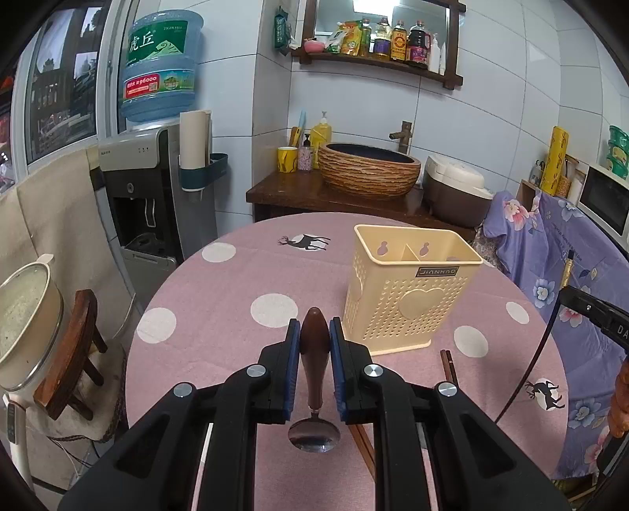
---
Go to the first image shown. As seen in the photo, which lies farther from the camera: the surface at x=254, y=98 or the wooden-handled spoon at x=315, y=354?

the surface at x=254, y=98

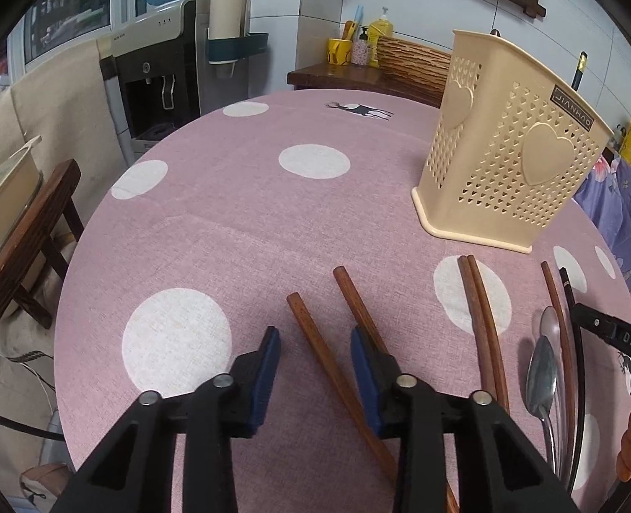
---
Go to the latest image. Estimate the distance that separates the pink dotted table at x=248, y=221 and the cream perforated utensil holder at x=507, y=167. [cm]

18.6 centimeters

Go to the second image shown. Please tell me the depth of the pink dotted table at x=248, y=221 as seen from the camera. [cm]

17.9 centimeters

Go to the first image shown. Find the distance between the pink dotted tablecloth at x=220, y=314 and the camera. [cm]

32.8 centimeters

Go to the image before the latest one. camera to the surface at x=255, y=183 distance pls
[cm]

82.1 centimeters

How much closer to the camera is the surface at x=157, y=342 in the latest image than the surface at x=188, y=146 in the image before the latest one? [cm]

40.8 centimeters

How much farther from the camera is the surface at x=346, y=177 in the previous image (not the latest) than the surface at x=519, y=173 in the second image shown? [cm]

59.5 centimeters

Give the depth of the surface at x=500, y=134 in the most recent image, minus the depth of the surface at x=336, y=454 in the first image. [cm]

-7.6 centimeters

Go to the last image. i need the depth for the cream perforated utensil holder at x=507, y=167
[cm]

12.8 centimeters

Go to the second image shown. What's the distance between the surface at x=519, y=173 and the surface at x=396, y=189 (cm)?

11.3 centimeters

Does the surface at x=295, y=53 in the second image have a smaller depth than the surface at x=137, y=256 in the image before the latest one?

yes

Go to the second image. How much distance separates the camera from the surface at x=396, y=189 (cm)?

22.0 centimeters

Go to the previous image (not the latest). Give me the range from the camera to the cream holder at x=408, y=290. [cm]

22.6 centimeters

